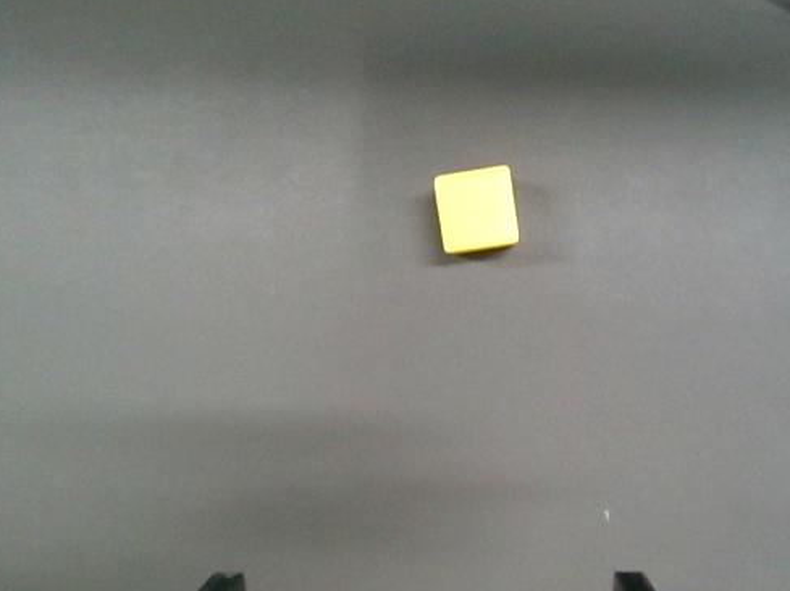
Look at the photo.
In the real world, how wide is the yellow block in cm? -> 4.9 centimeters
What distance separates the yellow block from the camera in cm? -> 40.8 centimeters
